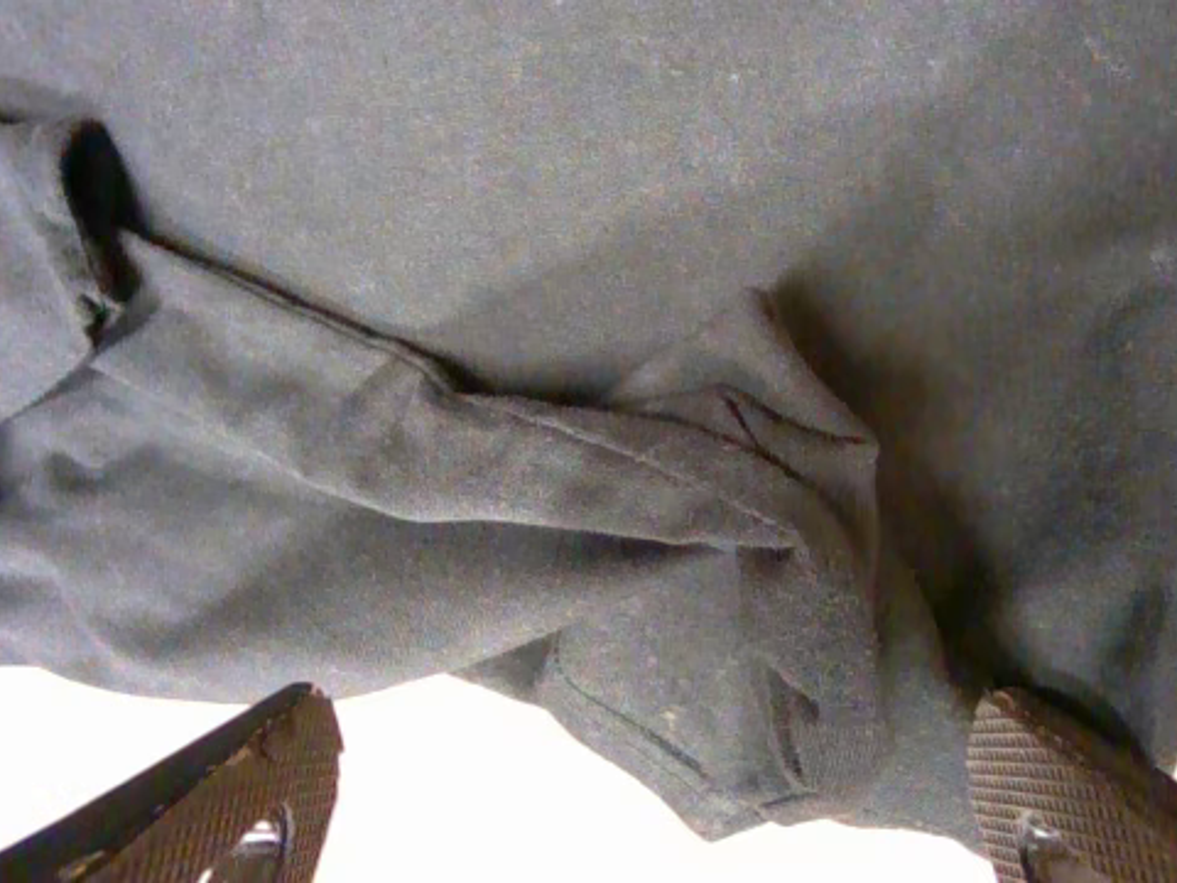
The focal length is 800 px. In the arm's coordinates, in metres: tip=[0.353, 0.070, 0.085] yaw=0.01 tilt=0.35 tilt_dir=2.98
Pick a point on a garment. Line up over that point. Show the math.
Garment: at (685, 366)
Where the gripper would land: (772, 497)
Error right in the picture: about -0.023 m
Error up in the picture: about 0.021 m
Picture right, in the arm's axes = (cos(yaw), sin(yaw)) = (cos(0.01), sin(0.01)) = (1.000, 0.010)
Picture up, in the arm's axes = (-sin(yaw), cos(yaw)) = (-0.010, 1.000)
Move = error right * picture right + error up * picture up = -0.023 * (1.000, 0.010) + 0.021 * (-0.010, 1.000) = (-0.023, 0.021) m
New position = tip + move = (0.353, 0.070) + (-0.023, 0.021) = (0.330, 0.091) m
Length of the move = sqrt((-0.023)^2 + 0.021^2) = 0.031 m
Lined up before moving (within 0.02 m)? 0.031 >= 0.02, so no
